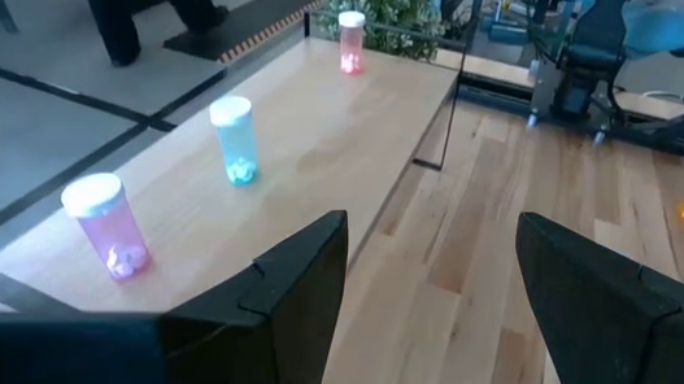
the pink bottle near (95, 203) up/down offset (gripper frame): down: 3.7 centimetres
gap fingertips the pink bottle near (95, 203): 19.2 centimetres
